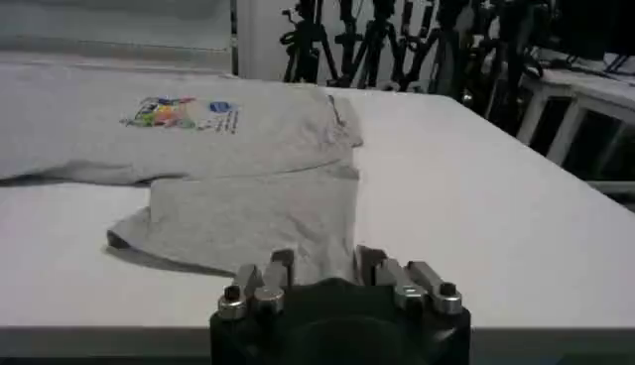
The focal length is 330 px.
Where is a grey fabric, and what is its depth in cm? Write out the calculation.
Location: (214, 223)
Edge pixels: (125, 241), (353, 220)
Size in the image = √((353 − 125)² + (241 − 220)²) = 229 px
Real size ≈ 17.2 cm
Distance from the camera = focal length × real size / size in the image = 330 × 17.2 / 229 = 24.8 cm
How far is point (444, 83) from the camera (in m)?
1.287
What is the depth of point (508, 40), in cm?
127.2
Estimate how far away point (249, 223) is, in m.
0.264
